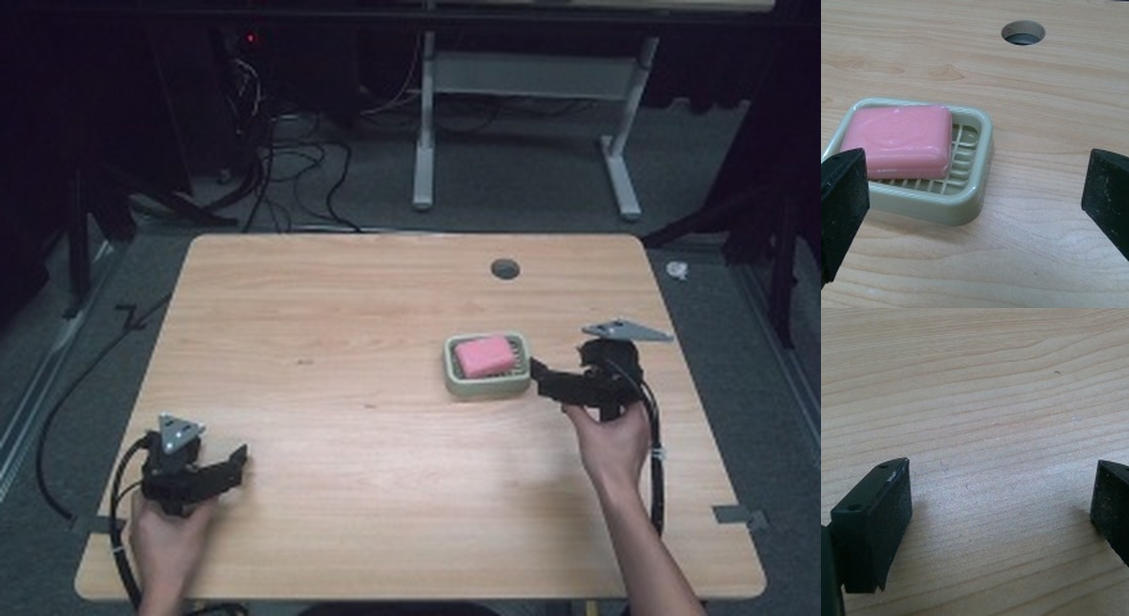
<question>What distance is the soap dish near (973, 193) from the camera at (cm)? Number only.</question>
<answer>17.9</answer>
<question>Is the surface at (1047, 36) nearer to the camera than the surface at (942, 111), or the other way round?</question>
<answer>surface at (942, 111)</answer>
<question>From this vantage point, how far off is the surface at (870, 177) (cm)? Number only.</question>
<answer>19.2</answer>
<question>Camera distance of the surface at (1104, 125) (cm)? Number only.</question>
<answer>24.6</answer>
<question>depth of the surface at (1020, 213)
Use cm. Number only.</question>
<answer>20.3</answer>
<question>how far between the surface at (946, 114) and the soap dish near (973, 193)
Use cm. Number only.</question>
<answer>6.1</answer>
